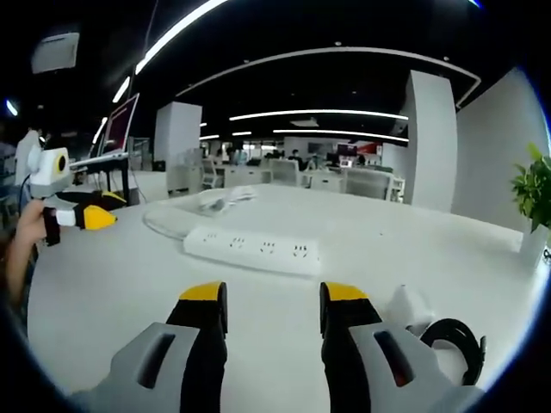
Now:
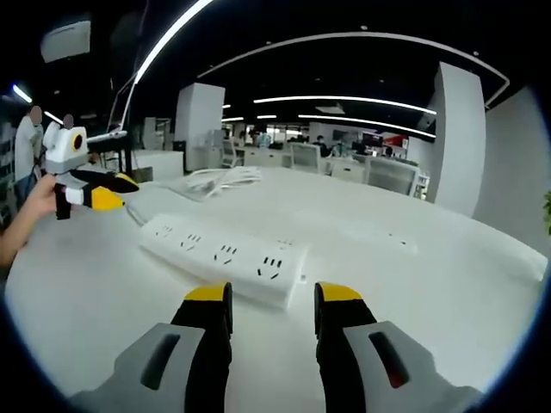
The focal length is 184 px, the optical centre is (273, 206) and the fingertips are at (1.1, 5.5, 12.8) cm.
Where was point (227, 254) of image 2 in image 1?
[268, 247]
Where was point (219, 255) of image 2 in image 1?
[264, 248]
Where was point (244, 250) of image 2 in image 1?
[280, 244]
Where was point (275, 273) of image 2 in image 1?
[304, 254]
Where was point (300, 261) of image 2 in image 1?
[317, 247]
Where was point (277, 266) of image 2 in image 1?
[304, 249]
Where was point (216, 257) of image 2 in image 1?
[262, 250]
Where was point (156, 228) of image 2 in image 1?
[200, 238]
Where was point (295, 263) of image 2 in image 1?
[315, 248]
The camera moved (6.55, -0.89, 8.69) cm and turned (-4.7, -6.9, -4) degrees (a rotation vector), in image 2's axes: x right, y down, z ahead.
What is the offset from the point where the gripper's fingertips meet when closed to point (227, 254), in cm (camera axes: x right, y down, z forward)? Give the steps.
Same point in image 1: (268, 247)
Lens distortion: small
With the camera's turn undone = (268, 247) rotated by (4.7, 6.9, 4) degrees = (288, 232)
Parallax in x = 288 − 227 = 61 px
Pixels from centre = 288 − 273 = 15 px
Depth = (focal length × move right − pixels from centre × move ahead) / parallax = (184 × 6.55 − 15 × 8.69) / 61 = (1205.2 − 130.35) / 61 = 1074.85 / 61 = 17.6 cm
Right of the camera ≈ -4.7 cm
Down from the camera ≈ 4.8 cm
From the fingertips = (right, down, depth) − fingertips = (-4.7, 4.8, 17.6) − (1.1, 5.5, 12.8) = (-5.8, -0.7, 4.8) cm
Between the fingers? no
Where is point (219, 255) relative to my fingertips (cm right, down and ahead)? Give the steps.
Same point in image 1: (264, 248)
Lens distortion: small
With the camera's turn undone = (264, 248) rotated by (4.7, 6.9, 4) degrees = (284, 232)
Parallax in x = 284 − 219 = 65 px
Pixels from centre = 284 − 273 = 11 px
Depth = (focal length × move right − pixels from centre × move ahead) / parallax = (184 × 6.55 − 11 × 8.69) / 65 = (1205.2 − 95.59) / 65 = 1109.61 / 65 = 17.1 cm
Right of the camera ≈ -5.3 cm
Down from the camera ≈ 4.8 cm
From the fingertips = (right, down, depth) − fingertips = (-5.3, 4.8, 17.1) − (1.1, 5.5, 12.8) = (-6.4, -0.7, 4.3) cm
Between the fingers? no
